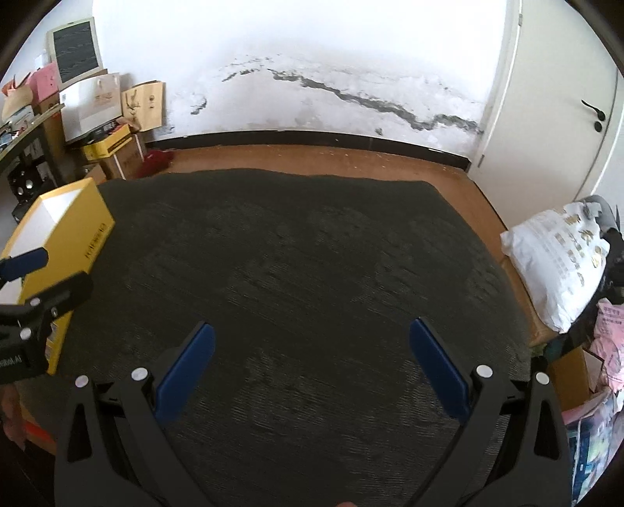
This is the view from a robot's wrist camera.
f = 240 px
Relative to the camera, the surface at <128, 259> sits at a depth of 0.28 m.
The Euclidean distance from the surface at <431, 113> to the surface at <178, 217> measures 1.60 m.
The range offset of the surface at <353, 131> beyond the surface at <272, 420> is 1.22 m.
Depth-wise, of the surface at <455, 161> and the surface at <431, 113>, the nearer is the surface at <431, 113>.
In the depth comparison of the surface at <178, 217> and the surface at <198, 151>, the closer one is the surface at <178, 217>.
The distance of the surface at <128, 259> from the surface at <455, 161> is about 1.93 m.
